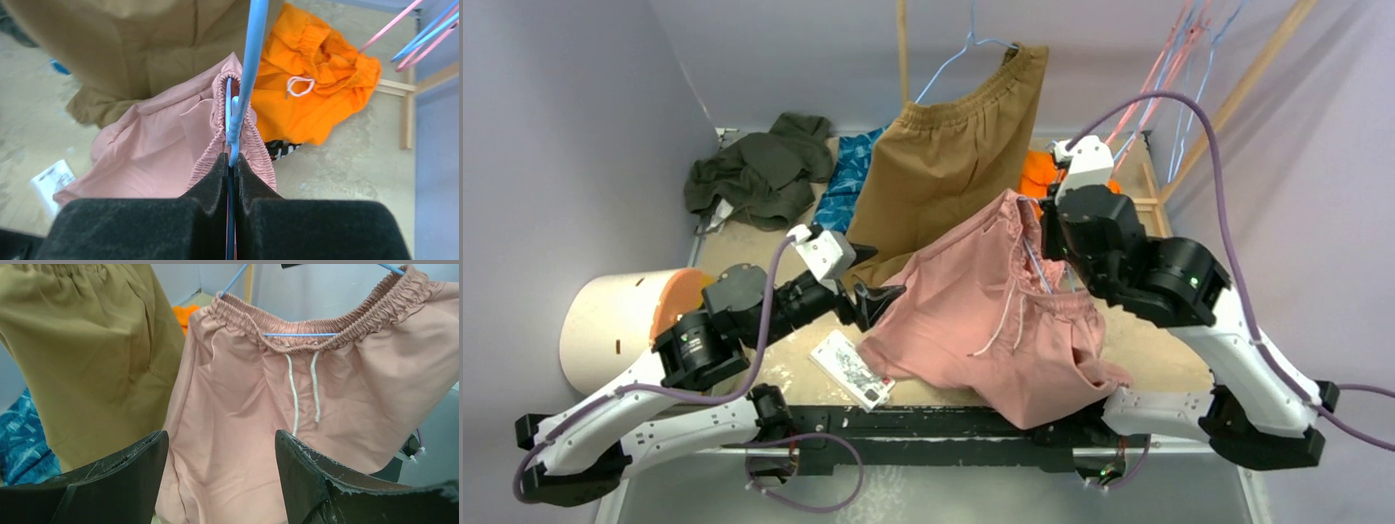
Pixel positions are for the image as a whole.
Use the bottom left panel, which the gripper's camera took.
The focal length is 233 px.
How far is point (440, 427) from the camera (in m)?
0.55
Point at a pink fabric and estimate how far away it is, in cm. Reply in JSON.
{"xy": [233, 426], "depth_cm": 46.9}
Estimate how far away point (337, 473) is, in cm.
7.7
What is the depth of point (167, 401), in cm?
47.4
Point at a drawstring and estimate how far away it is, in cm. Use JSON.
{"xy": [295, 394], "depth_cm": 37.4}
